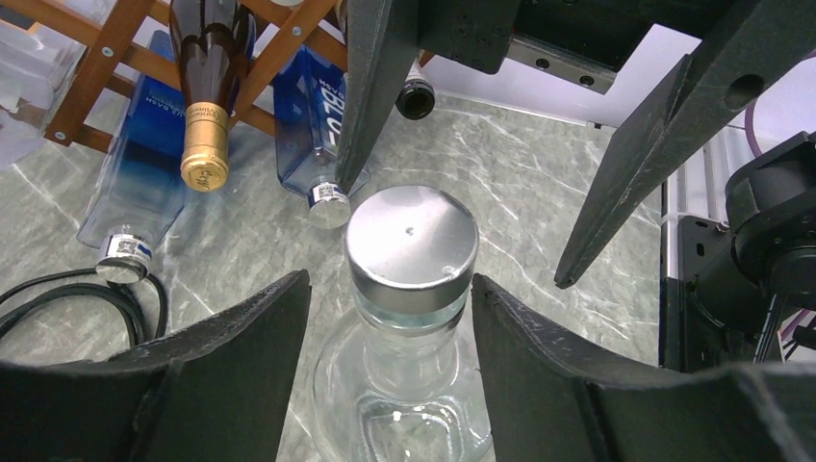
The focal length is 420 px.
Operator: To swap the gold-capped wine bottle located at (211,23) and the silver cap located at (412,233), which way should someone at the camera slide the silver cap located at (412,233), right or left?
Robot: left
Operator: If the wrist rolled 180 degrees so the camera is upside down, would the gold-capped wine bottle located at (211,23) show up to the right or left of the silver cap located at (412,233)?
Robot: right
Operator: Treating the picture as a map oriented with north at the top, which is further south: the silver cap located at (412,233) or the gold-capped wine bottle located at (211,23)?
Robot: the silver cap
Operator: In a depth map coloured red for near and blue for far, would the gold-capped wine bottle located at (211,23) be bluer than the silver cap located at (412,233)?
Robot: yes
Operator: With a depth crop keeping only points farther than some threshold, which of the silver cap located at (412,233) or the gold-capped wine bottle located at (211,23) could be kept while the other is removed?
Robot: the gold-capped wine bottle
